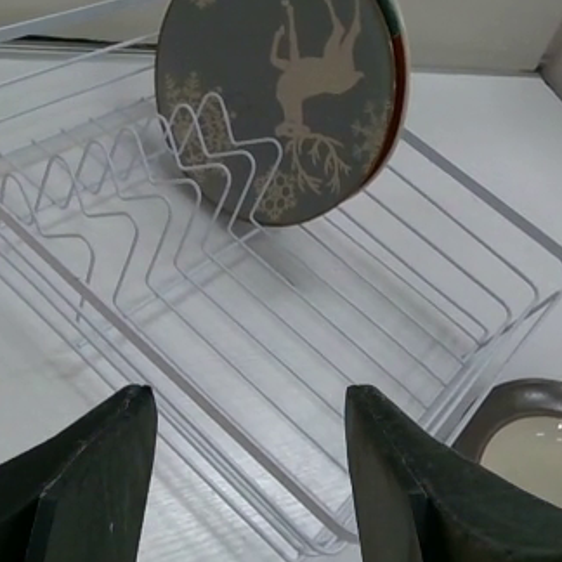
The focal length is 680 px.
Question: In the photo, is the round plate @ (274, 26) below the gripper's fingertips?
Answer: no

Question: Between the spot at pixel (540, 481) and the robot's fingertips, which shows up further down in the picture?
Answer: the spot at pixel (540, 481)

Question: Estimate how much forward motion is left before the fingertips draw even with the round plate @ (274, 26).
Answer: 15.6 in

